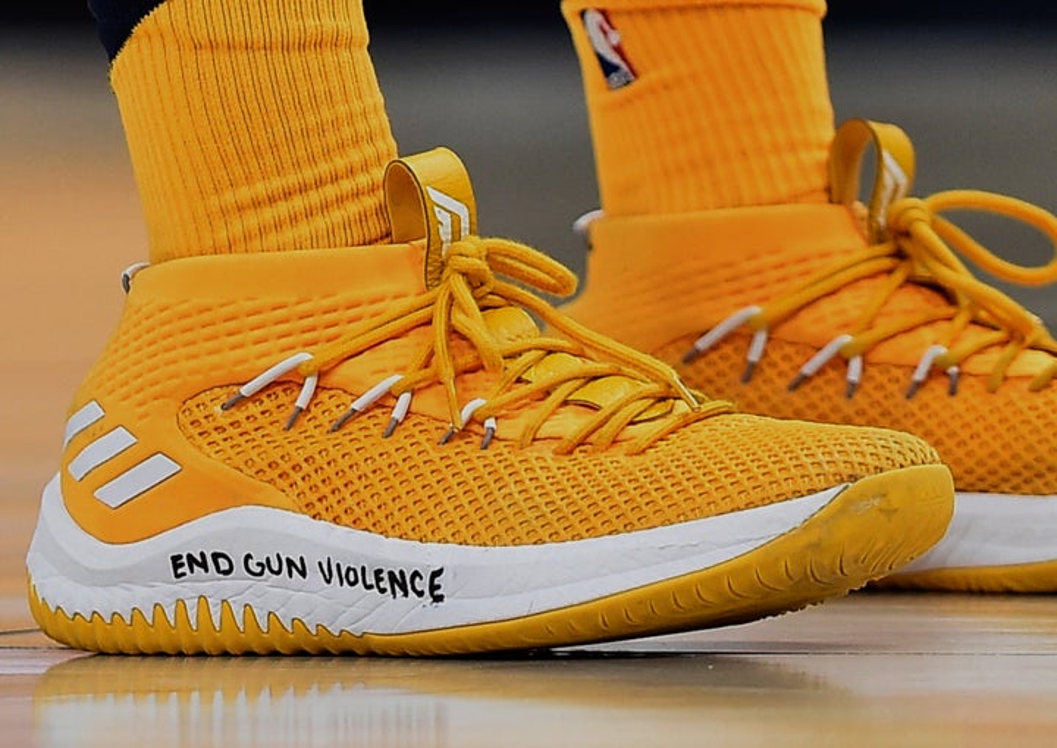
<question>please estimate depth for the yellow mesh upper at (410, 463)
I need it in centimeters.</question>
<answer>106.9</answer>
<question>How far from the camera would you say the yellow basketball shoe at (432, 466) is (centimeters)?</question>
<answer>106.7</answer>
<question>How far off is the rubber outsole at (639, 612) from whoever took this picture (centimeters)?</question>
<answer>101.0</answer>
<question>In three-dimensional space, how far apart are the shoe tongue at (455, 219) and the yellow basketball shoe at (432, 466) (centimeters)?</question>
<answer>8.8</answer>
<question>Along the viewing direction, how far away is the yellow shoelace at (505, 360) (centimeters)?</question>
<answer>108.5</answer>
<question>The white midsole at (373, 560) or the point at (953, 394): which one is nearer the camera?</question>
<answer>white midsole at (373, 560)</answer>
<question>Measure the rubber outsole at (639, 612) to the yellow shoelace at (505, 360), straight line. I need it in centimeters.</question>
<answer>11.7</answer>
